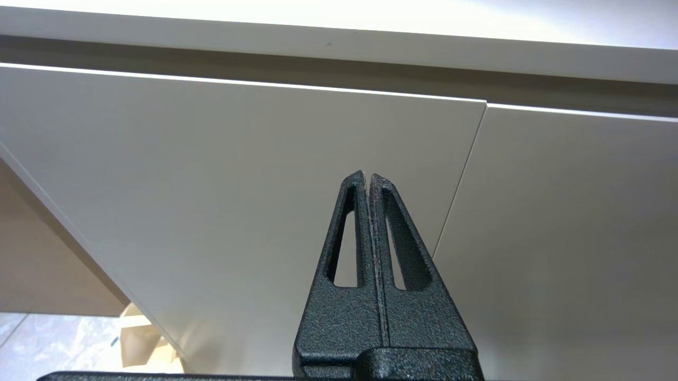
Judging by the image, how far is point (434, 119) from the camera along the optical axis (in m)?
0.299

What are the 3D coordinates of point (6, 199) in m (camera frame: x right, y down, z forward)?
(-0.564, 0.005, 0.577)

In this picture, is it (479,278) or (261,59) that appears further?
(479,278)

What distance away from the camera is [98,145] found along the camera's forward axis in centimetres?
39.3

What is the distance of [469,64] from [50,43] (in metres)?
0.372

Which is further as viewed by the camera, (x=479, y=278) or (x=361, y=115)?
(x=479, y=278)

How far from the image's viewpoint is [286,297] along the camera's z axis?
59.9 centimetres

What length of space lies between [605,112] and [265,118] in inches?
11.36

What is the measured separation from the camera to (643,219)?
0.343m

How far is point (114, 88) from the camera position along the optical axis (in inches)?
13.04

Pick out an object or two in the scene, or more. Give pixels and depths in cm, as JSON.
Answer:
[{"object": "cabinet doors", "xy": [238, 201], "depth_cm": 42.5}]

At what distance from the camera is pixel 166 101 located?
33.2 cm

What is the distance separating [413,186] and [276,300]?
372mm

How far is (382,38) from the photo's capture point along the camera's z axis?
260mm

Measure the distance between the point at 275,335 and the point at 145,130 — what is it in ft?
1.749

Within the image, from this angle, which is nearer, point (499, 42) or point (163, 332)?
point (499, 42)

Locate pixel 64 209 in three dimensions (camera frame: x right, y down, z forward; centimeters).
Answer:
(-40.9, 2.1, 50.6)

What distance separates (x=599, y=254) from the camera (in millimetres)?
391
